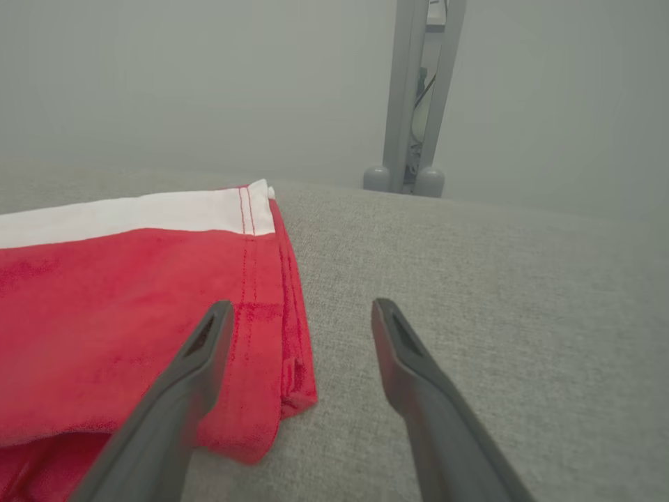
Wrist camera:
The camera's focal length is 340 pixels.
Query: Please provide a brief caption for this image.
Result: Robot gripper near red and white fabric
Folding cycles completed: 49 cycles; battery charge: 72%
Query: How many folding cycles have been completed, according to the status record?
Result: According to the record, 49 cycles have been completed.
Query: Check whether the distance from the camera to the garment seen at (x=59, y=314) exceeds 6 centimetres. Yes or no?
Result: Yes
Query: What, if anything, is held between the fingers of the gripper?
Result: The gripper is not holding anything between its fingers.
Query: Along the viewing direction, how far away is the grey post seen at (x=408, y=104)? Round it.
Result: 48 centimetres
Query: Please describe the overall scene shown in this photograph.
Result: A folded red cloth item with a white band lies on the left side of a grey, textured surface. Two dark gripper fingers extend into view from the bottom edge. A grey upright structure stands at the far edge of the surface, before a plain pale background.
Query: Tell me how far it is between the grey post seen at (x=408, y=104) and the garment seen at (x=59, y=314). Round it.
Result: 46 centimetres
